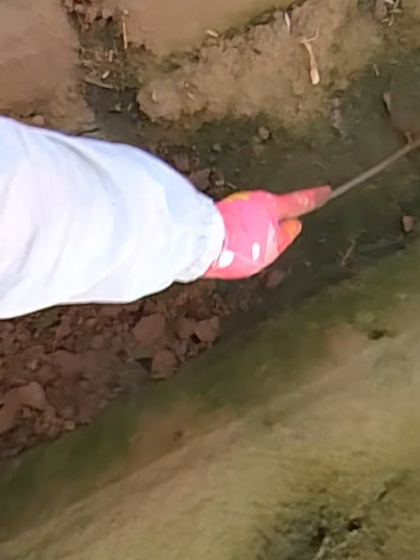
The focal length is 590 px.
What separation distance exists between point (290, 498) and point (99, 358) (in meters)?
0.212

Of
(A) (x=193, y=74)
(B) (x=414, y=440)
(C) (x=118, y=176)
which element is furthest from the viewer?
(A) (x=193, y=74)

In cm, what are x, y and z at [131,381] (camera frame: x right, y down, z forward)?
(-7.7, 9.2, 58.3)

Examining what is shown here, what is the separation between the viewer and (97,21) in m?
0.537

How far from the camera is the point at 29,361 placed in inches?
22.51

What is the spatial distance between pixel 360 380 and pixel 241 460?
114 mm

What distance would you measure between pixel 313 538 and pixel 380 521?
0.172ft

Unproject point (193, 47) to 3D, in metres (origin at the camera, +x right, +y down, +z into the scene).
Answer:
(-0.016, -0.234, 0.563)

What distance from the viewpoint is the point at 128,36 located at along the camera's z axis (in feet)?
1.778

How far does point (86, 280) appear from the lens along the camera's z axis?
0.372 meters

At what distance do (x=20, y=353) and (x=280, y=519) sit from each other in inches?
10.65

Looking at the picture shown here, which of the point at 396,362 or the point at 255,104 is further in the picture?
the point at 255,104

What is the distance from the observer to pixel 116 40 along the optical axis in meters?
0.547

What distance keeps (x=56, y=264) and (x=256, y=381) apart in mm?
236

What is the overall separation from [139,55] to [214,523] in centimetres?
41.2

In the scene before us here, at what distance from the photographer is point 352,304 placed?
578mm

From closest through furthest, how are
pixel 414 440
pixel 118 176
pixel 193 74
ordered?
1. pixel 118 176
2. pixel 414 440
3. pixel 193 74

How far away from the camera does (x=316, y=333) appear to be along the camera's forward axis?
1.832ft

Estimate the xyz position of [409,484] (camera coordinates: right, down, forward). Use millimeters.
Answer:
(149, 149, 498)

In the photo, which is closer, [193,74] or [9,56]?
[9,56]

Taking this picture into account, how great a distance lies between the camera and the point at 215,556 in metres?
0.476

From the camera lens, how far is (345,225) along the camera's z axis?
646mm
